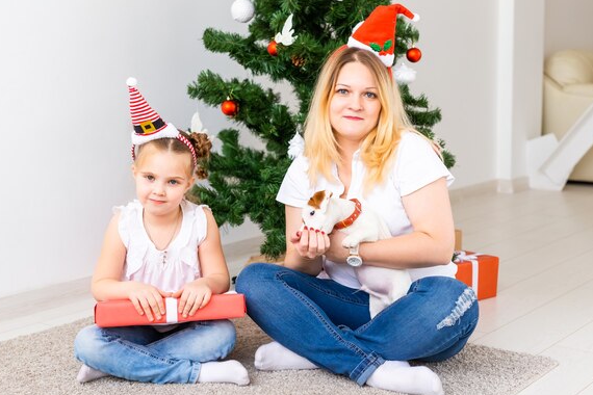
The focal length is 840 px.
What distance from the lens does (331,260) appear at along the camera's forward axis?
182cm

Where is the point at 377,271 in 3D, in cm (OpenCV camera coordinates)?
(17, 16, 175)

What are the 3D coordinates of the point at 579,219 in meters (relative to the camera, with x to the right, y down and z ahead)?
(1.24, 0.10, 3.67)

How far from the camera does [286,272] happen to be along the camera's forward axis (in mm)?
1803

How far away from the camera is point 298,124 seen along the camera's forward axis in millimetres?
2418

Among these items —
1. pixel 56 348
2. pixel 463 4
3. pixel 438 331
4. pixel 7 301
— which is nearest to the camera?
pixel 438 331

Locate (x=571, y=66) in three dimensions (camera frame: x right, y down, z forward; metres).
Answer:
(1.58, -0.75, 4.80)

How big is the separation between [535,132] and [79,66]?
2990mm

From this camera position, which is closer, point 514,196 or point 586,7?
point 514,196

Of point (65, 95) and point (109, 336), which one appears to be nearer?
point (109, 336)

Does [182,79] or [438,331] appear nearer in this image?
[438,331]

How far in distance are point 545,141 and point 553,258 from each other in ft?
6.00

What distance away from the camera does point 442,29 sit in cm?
409

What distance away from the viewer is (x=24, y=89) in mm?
2399

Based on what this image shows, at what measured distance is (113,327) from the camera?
1.75 m

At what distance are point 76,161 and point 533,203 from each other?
246 cm

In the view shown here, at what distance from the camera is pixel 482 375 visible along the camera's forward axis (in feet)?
5.81

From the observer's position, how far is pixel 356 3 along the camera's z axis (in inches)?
93.0

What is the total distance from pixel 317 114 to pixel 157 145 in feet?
1.17

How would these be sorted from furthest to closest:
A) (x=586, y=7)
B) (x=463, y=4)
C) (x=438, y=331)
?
(x=586, y=7) → (x=463, y=4) → (x=438, y=331)

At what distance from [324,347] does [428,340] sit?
0.21m

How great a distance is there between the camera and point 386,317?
1.71 metres

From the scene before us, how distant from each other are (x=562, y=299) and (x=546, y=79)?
8.80 feet
